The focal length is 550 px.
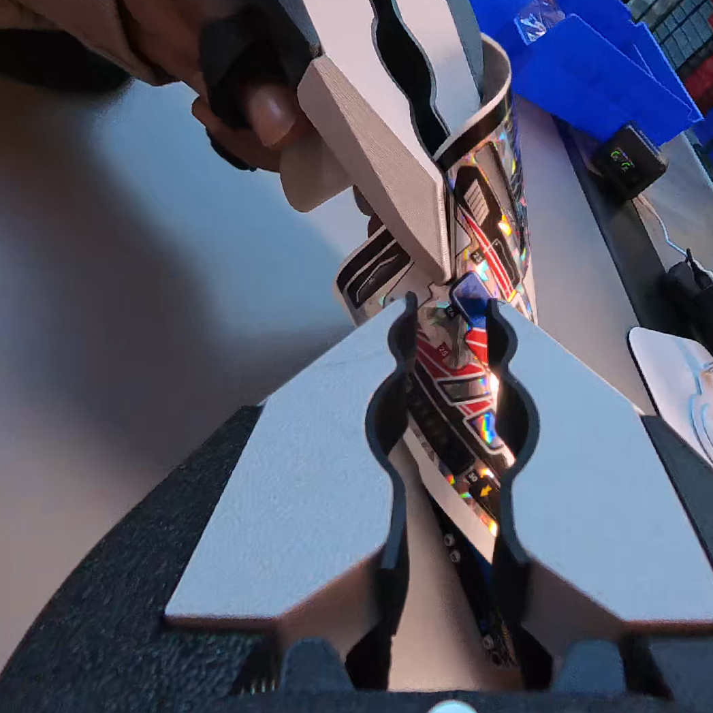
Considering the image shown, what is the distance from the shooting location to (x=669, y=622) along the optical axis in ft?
0.188

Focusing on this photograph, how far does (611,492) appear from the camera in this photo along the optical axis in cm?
7.4

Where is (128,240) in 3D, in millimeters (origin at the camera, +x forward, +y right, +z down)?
(268, -96, -52)

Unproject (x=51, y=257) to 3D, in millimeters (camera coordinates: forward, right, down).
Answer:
(246, -116, -40)

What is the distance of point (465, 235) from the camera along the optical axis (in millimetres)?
148

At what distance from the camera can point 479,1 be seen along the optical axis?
468 millimetres

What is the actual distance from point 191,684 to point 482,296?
0.114 m

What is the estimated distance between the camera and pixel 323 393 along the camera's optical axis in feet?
0.333

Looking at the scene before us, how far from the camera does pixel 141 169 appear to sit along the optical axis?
11.45 inches

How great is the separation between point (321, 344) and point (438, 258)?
150 millimetres

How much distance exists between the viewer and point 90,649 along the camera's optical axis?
0.220 ft

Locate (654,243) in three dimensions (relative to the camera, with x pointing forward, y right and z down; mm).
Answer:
(612, 369, -141)

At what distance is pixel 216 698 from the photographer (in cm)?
6.0

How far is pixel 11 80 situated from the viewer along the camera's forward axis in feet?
0.919
